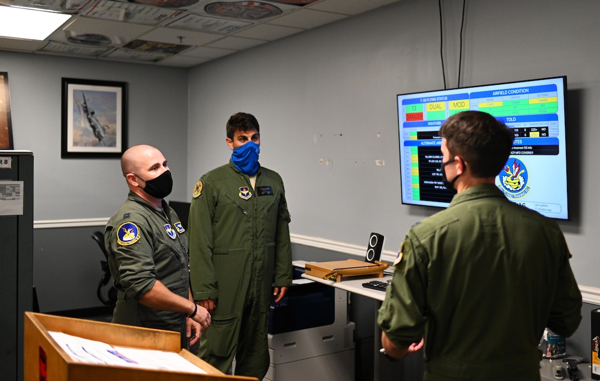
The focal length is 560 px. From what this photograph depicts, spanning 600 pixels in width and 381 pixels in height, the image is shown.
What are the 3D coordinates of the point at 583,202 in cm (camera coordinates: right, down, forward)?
(134, 6, 265)

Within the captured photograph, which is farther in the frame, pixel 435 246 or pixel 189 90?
pixel 189 90

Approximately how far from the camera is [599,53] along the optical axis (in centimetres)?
258

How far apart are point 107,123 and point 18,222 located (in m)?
3.42

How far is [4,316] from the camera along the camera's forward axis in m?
2.56

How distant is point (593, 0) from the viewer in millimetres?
2594

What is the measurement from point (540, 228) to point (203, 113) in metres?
4.91

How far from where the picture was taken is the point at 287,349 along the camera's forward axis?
3.35 metres

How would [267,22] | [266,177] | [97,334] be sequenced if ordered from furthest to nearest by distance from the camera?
[267,22], [266,177], [97,334]

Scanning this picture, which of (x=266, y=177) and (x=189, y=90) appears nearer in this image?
(x=266, y=177)

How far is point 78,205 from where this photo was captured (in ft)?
18.8

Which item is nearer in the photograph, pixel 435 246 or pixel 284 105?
pixel 435 246

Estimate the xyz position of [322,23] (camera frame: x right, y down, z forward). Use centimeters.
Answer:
(17, -124, 416)

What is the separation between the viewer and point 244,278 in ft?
9.37

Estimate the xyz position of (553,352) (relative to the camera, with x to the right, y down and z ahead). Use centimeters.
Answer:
(116, 74, 257)

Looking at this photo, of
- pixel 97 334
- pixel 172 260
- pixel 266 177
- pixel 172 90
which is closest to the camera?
pixel 97 334

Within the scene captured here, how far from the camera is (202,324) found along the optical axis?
2.15m

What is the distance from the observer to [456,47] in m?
3.24

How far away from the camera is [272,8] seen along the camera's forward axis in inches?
146

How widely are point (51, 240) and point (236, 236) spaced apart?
3.43m

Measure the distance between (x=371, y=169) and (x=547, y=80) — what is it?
1.43 meters

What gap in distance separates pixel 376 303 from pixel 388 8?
190 centimetres

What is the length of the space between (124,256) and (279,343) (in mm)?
1529
